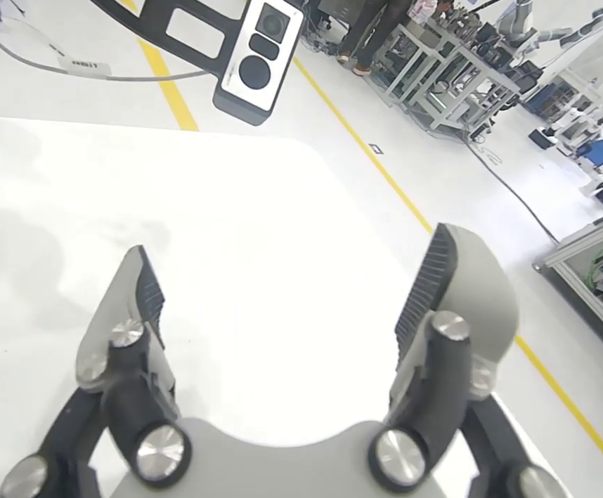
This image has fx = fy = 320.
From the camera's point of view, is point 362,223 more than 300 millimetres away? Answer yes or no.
Yes.
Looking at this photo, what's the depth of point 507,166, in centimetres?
Point 507,166 sits about 409.8 centimetres away.
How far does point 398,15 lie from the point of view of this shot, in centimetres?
It's roughly 299.9 centimetres from the lens.
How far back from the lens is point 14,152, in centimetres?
Depth: 31.0 centimetres.
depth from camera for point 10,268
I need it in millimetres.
254 millimetres.
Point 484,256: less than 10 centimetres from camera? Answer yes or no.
Yes.
